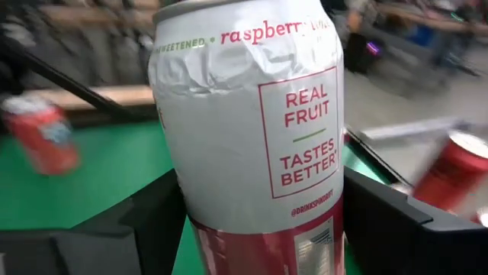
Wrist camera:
- Should the TCP slide left or right to align with the red can @ (36, 122)? Reply in plain English.
- Horizontally, the red can @ (36, 122) is offset from the gripper to the left.
- Determine the axial distance between the fingertips and the red can @ (36, 122). Give it in cm. Reply in plain English.
- The fingertips would draw level with the red can @ (36, 122) after a forward move of 24.4 centimetres.
